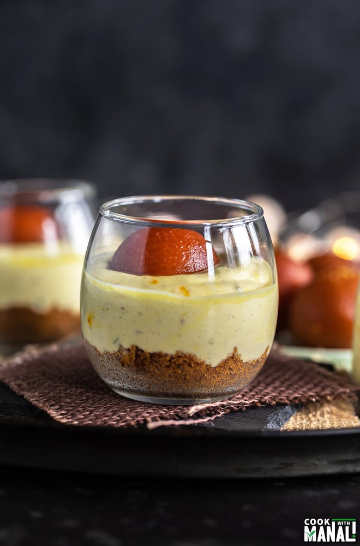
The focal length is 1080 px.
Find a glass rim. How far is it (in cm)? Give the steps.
Pixel: (163, 221)
Endpoints: (99, 210), (263, 212)
Apparent span = √((263 − 99)² + (212 − 210)²) = 164 px
Real span ≈ 6.2 cm
Depth = focal length × real span ÷ apparent span = 1080 × 6.2 ÷ 164 = 40.8 cm
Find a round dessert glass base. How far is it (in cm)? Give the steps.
Pixel: (171, 399)
Endpoints: (111, 387), (231, 397)
Apparent span = √((231 − 111)² + (397 − 387)²) = 120 px
Real span ≈ 4.4 cm
Depth = focal length × real span ÷ apparent span = 1080 × 4.4 ÷ 120 = 39.6 cm
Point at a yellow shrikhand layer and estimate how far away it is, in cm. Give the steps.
Pixel: (181, 312)
Endpoints: (81, 308), (276, 313)
Apparent span = √((276 − 81)² + (313 − 308)²) = 195 px
Real span ≈ 6.9 cm
Depth = focal length × real span ÷ apparent span = 1080 × 6.9 ÷ 195 = 38.2 cm
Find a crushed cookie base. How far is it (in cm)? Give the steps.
Pixel: (173, 374)
Endpoints: (96, 371), (250, 379)
Apparent span = √((250 − 96)² + (379 − 371)²) = 154 px
Real span ≈ 5.6 cm
Depth = focal length × real span ÷ apparent span = 1080 × 5.6 ÷ 154 = 39.3 cm
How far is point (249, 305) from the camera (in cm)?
38.6
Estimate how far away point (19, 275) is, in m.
0.50
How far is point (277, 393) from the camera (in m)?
0.41
